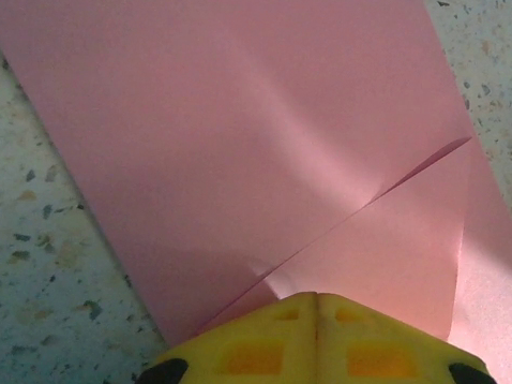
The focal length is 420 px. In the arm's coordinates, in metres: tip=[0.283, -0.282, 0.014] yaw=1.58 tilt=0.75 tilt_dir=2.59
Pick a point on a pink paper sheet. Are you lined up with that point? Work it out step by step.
Pink paper sheet: at (232, 71)
Going straight down, the gripper lands at: (309, 315)
Gap right in the picture ≈ -0.019 m
Gap up in the picture ≈ 0.055 m
Picture right, in the arm's axes = (cos(yaw), sin(yaw)) = (cos(1.58), sin(1.58)) = (-0.009, 1.000)
Picture up, in the arm's axes = (-sin(yaw), cos(yaw)) = (-1.000, -0.009)
Move = gap right × picture right + gap up × picture up = -0.019 × (-0.009, 1.000) + 0.055 × (-1.000, -0.009) = (-0.055, -0.019) m
New position = tip + move = (0.283, -0.282) + (-0.055, -0.019) = (0.228, -0.301) m
Distance to move = √((-0.055)² + (-0.019)²) = 0.058 m
Lined up (within 0.02 m)? 0.058 ≥ 0.02, so no
